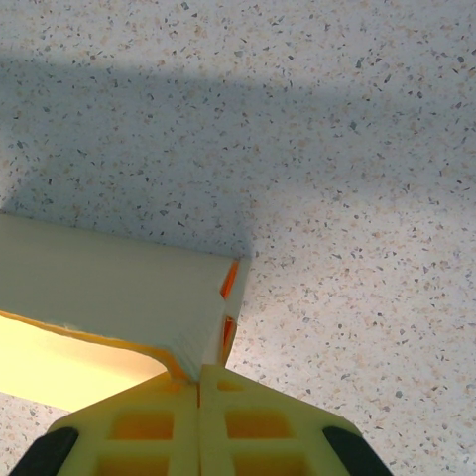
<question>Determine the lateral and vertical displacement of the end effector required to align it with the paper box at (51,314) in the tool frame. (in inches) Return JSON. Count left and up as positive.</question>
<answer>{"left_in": 1.5, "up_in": 0.5}</answer>
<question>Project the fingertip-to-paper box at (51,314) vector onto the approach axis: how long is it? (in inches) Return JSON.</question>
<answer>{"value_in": 0.5}</answer>
